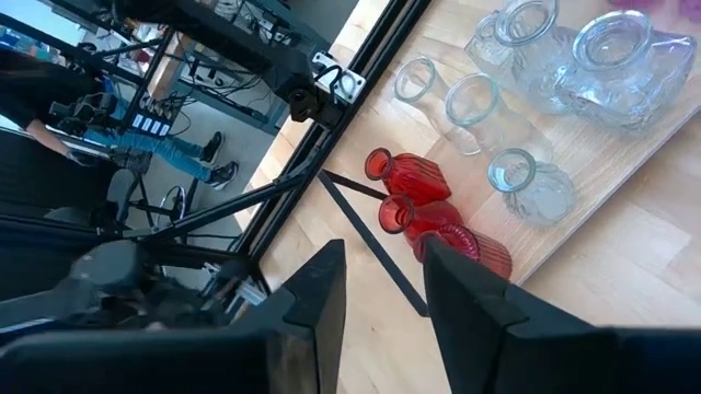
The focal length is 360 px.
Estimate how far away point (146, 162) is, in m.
3.35
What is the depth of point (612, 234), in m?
0.36
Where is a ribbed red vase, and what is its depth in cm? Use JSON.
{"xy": [410, 174], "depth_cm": 40.6}
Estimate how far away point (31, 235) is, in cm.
49.2
